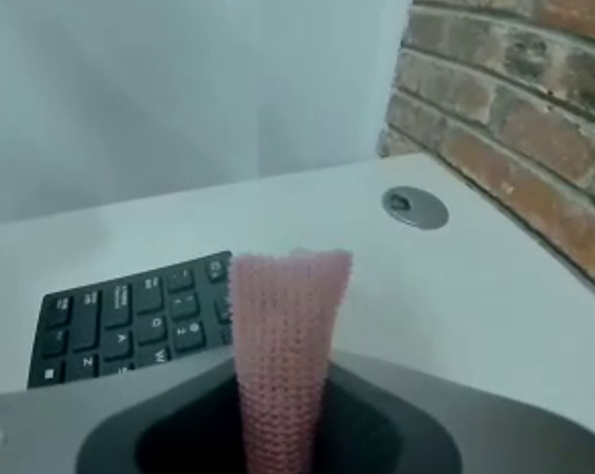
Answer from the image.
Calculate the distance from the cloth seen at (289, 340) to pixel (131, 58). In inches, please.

14.6 in or so.

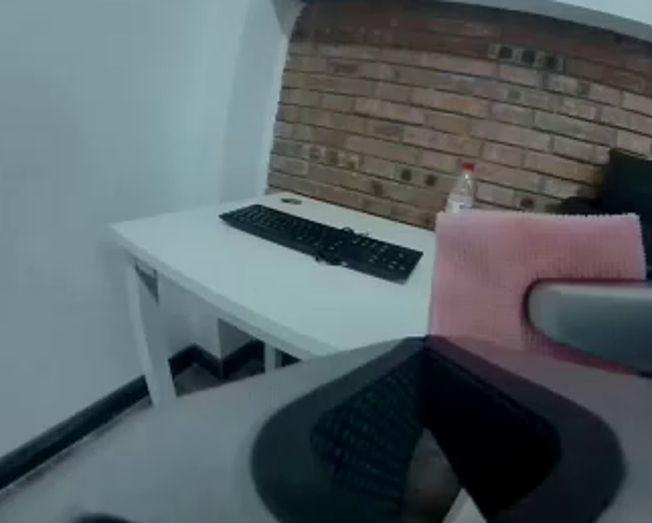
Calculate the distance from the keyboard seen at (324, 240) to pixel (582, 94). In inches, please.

30.9 in or so.

